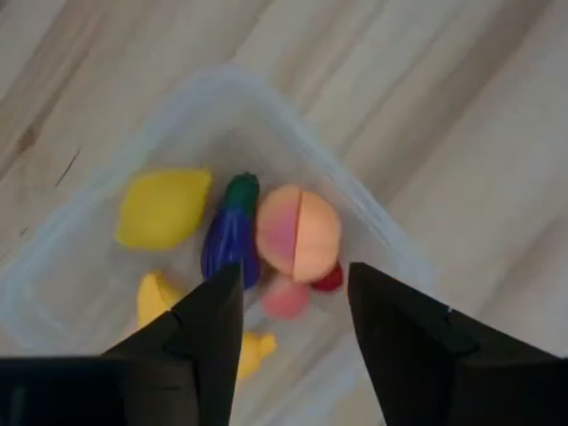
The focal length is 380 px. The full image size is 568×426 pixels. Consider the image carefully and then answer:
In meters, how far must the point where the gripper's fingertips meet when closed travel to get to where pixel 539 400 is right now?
0.070

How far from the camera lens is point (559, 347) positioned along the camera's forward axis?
31.1 cm

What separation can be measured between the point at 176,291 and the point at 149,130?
9.9 centimetres

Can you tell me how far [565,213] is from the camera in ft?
0.940

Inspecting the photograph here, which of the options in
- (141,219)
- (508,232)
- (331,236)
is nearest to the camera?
(141,219)

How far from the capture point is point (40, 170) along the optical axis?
21.2cm

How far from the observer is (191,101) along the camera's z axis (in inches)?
8.70

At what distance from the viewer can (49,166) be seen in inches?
8.36

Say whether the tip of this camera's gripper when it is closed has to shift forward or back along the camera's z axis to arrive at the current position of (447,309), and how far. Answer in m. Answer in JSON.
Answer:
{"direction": "back", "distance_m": 0.033}

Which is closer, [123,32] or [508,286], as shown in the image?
[123,32]

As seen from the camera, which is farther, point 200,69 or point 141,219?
point 200,69

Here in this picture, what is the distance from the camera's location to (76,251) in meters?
0.224

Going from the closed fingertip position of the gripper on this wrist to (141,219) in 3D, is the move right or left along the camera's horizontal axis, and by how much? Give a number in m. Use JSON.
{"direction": "left", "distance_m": 0.078}

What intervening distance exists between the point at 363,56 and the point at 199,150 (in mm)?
115

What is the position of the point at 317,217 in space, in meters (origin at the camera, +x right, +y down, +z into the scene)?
(0.018, 0.002, 0.209)

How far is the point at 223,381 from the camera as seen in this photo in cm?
7.6

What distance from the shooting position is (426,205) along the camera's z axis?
263 millimetres

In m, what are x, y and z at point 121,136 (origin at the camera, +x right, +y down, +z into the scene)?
(-0.094, -0.044, 0.217)

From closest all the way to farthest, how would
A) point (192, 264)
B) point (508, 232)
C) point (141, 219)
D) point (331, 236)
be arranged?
point (141, 219) < point (331, 236) < point (192, 264) < point (508, 232)

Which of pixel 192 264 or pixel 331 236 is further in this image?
pixel 192 264

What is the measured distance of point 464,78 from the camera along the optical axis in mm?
251

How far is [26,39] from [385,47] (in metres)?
0.204

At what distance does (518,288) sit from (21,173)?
343 mm

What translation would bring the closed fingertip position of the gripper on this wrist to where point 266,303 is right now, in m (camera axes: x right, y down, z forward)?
(-0.015, 0.035, 0.123)

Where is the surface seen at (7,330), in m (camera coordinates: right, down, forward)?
(-0.171, 0.073, 0.225)

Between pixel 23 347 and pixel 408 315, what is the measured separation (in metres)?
0.252
